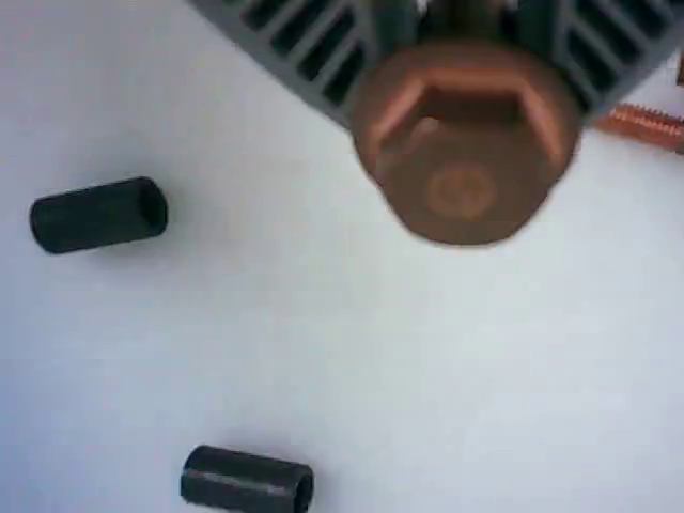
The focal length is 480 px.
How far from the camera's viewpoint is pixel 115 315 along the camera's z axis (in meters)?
0.263

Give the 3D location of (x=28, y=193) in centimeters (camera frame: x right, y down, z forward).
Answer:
(-17.2, -3.5, 26.6)

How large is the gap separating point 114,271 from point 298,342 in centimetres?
10.8

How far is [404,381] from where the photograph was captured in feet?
0.914

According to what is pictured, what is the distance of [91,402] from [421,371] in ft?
0.589

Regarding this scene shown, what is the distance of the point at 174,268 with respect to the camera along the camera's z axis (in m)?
0.271

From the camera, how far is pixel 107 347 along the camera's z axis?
10.20 inches

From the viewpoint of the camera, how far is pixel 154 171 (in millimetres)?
278

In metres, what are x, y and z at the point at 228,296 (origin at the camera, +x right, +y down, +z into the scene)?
(-0.064, 0.022, 0.272)

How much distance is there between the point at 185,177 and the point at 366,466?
7.58 inches

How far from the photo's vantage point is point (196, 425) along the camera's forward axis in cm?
25.9

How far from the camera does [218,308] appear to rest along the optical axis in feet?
0.888

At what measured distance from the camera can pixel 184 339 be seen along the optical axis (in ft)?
0.871

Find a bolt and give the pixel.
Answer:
(464, 159)

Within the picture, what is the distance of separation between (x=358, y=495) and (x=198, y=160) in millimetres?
209
